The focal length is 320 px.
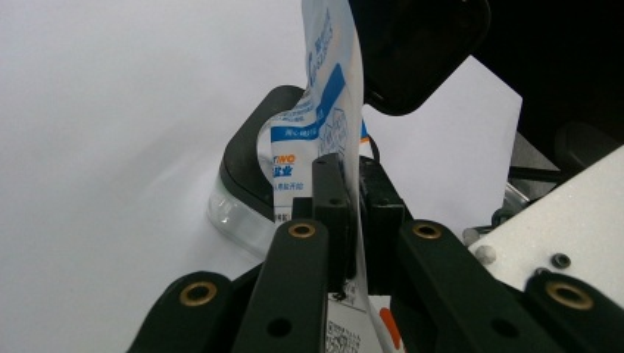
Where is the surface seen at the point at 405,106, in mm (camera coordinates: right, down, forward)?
(53, -40, 180)

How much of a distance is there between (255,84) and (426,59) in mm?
159

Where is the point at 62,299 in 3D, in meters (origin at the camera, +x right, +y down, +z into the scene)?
(-0.131, 0.065, 0.167)

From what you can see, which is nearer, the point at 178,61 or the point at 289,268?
the point at 289,268

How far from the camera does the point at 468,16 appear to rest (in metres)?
0.15

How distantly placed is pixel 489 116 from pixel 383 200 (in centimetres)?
38.1

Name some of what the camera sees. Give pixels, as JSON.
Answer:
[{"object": "clear container", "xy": [234, 193]}]

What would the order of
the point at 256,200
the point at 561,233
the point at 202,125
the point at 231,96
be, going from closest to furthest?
the point at 561,233, the point at 256,200, the point at 202,125, the point at 231,96

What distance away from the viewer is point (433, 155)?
1.074 ft

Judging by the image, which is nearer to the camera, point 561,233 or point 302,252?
point 302,252

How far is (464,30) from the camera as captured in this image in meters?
0.15

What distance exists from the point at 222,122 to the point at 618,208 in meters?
0.23

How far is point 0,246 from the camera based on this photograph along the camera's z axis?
16.6 cm

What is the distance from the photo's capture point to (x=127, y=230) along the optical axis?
0.19 meters

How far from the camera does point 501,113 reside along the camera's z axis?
1.347 feet

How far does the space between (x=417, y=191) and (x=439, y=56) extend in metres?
0.16

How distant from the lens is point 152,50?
251mm

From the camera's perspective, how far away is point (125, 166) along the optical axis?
0.21m
